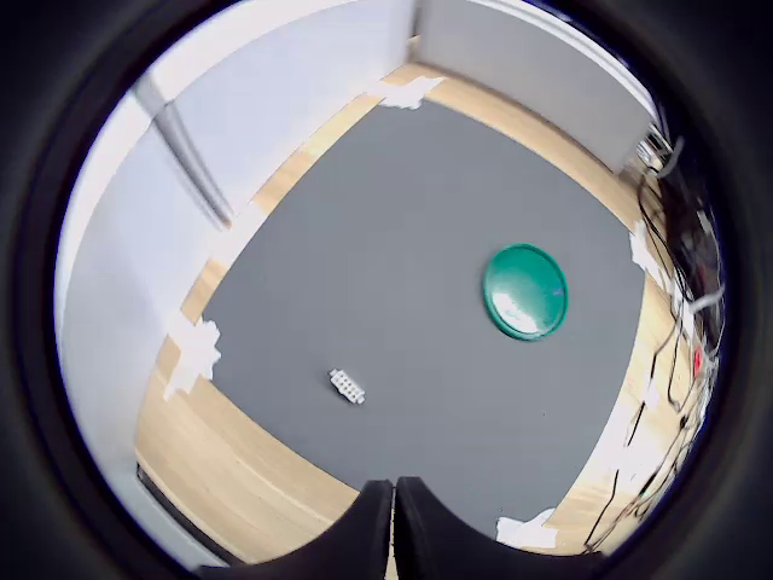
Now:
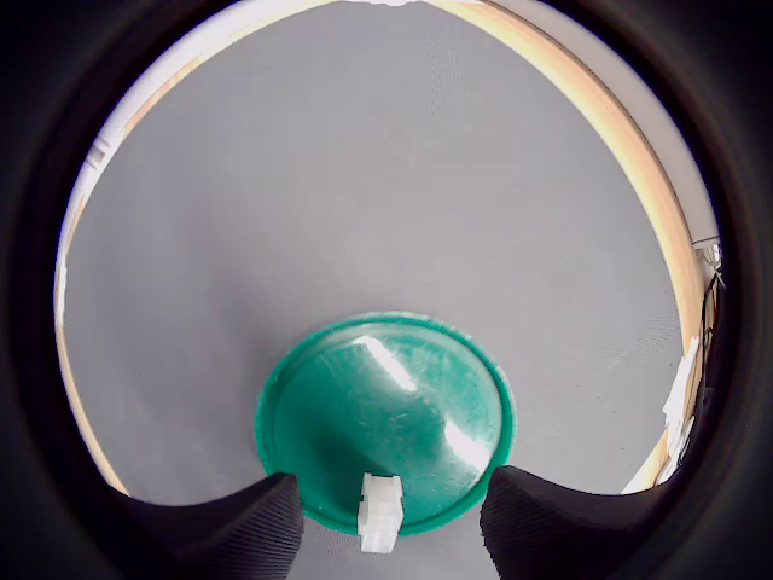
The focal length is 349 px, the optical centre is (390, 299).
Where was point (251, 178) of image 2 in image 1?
[438, 216]
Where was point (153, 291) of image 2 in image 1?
[409, 274]
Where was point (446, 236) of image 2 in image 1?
[511, 220]
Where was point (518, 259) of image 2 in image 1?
[534, 219]
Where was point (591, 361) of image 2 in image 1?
[575, 245]
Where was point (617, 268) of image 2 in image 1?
[569, 209]
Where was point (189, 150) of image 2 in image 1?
[388, 209]
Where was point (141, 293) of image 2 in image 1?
[398, 279]
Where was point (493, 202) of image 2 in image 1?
[519, 204]
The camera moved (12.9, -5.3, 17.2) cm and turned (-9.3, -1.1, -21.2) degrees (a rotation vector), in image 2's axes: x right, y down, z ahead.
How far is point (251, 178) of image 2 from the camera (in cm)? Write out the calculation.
In image 1: (438, 216)
Lens distortion: too large to triangulate
Depth by eye ≈ 10.5 cm
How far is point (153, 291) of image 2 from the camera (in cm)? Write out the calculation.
In image 1: (409, 274)
Lens distortion: too large to triangulate
Depth by eye ≈ 10.1 cm
